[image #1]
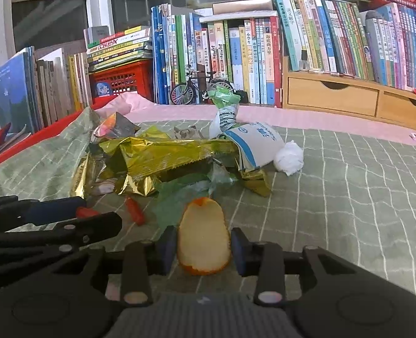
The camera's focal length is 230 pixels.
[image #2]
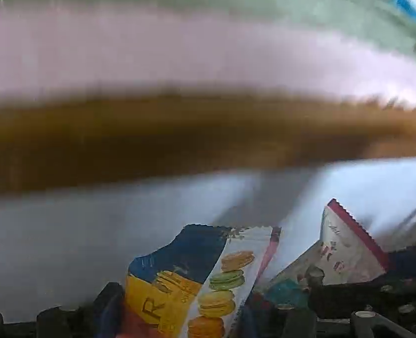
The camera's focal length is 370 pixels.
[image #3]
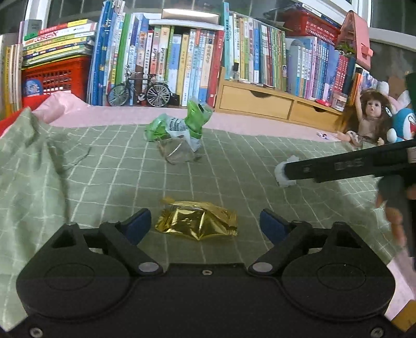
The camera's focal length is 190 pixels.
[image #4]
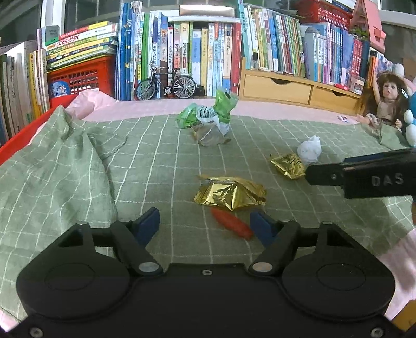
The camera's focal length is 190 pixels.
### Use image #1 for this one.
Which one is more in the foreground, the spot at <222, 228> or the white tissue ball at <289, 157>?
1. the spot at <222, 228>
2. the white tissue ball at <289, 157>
1. the spot at <222, 228>

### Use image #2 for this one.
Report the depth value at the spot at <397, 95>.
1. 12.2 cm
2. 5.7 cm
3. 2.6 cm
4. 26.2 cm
4. 26.2 cm

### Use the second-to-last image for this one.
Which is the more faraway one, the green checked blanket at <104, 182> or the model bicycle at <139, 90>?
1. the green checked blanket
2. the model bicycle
2. the model bicycle

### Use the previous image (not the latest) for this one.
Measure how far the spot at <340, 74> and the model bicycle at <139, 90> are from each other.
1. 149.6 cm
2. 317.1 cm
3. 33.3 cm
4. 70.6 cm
4. 70.6 cm

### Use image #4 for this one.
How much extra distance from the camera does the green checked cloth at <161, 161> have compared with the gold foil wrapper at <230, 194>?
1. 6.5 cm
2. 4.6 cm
1. 6.5 cm

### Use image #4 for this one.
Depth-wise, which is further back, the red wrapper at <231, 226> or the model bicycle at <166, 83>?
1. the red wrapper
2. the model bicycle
2. the model bicycle

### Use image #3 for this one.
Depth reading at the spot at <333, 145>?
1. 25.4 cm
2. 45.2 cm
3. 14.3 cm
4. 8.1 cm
2. 45.2 cm

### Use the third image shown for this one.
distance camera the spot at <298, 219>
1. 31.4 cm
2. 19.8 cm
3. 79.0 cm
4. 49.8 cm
2. 19.8 cm

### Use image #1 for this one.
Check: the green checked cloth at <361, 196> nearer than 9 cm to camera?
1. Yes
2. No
2. No

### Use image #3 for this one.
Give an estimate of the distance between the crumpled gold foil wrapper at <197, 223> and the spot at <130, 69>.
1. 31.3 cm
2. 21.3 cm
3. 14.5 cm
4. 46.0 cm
4. 46.0 cm

